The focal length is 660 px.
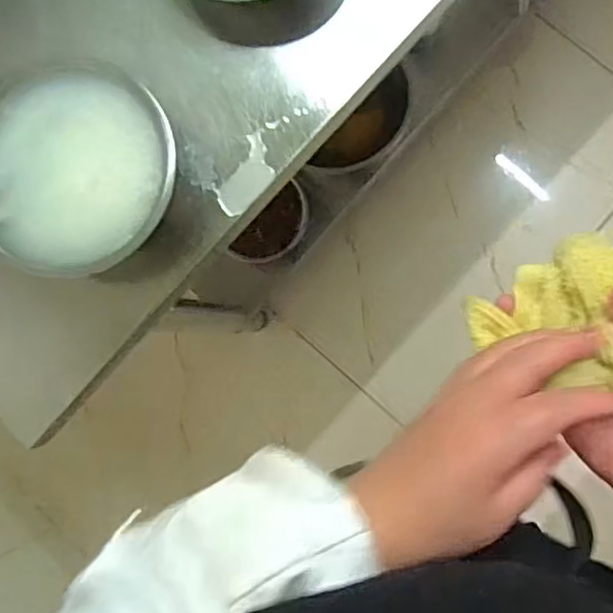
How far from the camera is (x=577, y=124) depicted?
48.54 inches

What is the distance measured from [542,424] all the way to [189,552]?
177mm

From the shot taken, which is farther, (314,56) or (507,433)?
(314,56)

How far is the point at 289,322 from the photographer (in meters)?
1.30

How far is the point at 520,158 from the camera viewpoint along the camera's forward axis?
1251 millimetres

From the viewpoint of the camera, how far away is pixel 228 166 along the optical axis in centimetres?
55.8

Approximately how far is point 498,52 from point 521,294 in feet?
3.15

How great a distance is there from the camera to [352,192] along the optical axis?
1.14 meters

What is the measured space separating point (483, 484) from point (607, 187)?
1082 millimetres

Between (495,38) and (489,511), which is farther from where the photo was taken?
(495,38)

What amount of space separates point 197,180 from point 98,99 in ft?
0.32

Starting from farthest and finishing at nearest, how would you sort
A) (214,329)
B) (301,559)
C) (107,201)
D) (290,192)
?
(214,329)
(290,192)
(107,201)
(301,559)

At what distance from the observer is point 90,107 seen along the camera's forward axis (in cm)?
52.3

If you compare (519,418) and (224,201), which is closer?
(519,418)

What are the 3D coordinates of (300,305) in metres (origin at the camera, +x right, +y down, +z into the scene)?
(-0.007, -0.003, 1.285)

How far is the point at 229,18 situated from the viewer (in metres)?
0.56

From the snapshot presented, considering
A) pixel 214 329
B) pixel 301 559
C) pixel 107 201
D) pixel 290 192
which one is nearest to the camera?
pixel 301 559

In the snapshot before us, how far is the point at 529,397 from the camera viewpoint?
326 mm

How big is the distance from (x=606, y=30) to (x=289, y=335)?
2.826 feet

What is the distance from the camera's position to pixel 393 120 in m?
1.05

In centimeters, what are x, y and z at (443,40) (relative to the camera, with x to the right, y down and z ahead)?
(23.7, -45.8, 109.7)

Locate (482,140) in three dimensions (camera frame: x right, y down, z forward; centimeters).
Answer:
(34.9, -32.8, 126.2)

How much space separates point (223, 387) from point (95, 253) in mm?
855
